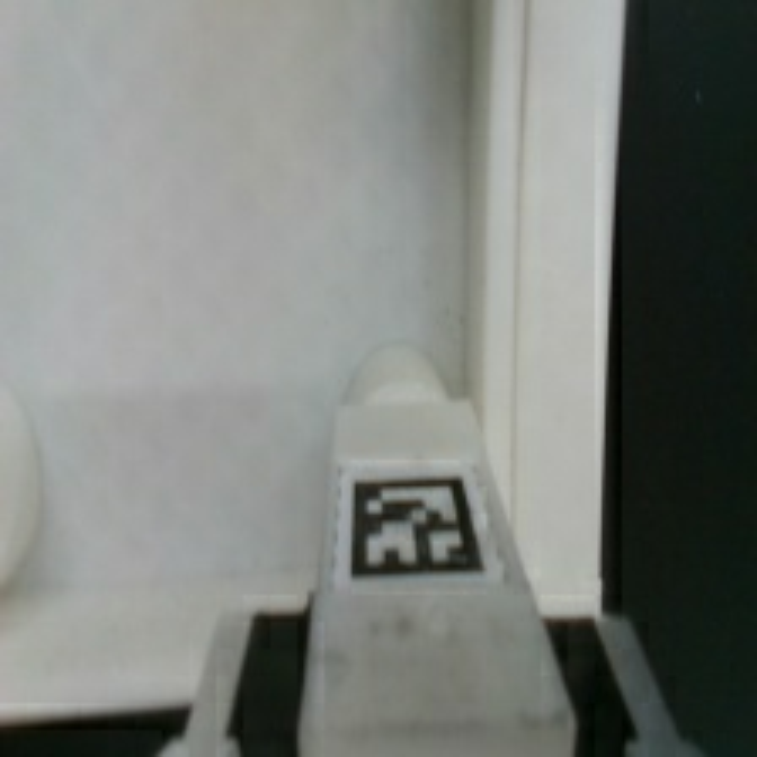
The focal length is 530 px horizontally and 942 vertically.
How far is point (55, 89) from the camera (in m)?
0.14
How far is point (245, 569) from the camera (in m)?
0.15
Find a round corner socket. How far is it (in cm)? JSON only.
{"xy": [400, 373], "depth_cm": 14.0}
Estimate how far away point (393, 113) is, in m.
0.14
